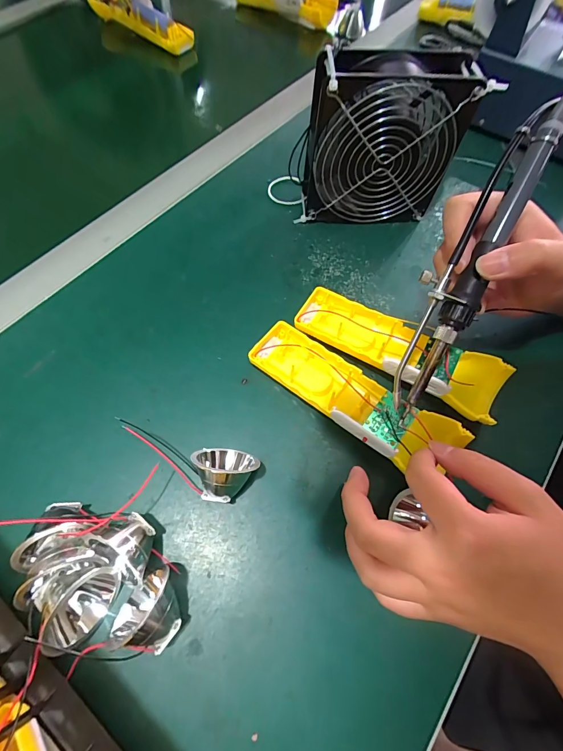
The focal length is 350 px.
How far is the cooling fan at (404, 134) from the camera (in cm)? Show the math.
Opposite edges: (313, 88), (507, 88)
True span ≈ 16.7 cm
Span in pixels = 507 − 313 = 194 px
Depth = focal length × true span ÷ span in pixels = 350 × 16.7 ÷ 194 = 30.1 cm
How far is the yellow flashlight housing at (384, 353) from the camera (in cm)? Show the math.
Opposite edges: (296, 314), (498, 394)
True span ≈ 17.1 cm
Span in pixels = √((498 − 296)² + (394 − 314)²) = 217 px
Depth = focal length × true span ÷ span in pixels = 350 × 17.1 ÷ 217 = 27.6 cm
